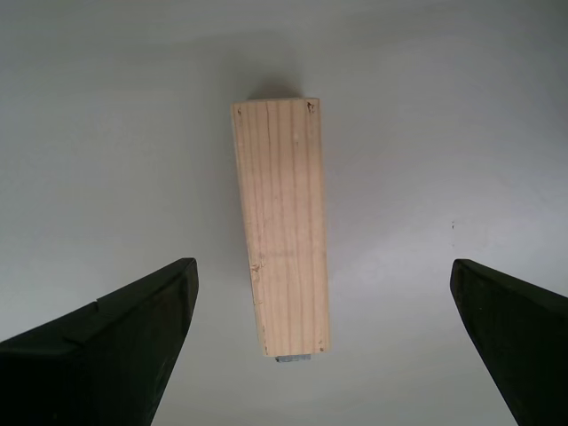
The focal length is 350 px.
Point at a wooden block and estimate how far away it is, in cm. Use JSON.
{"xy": [277, 132], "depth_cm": 14.0}
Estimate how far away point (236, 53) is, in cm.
18.3
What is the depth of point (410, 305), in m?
0.241
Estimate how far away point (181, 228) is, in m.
0.214
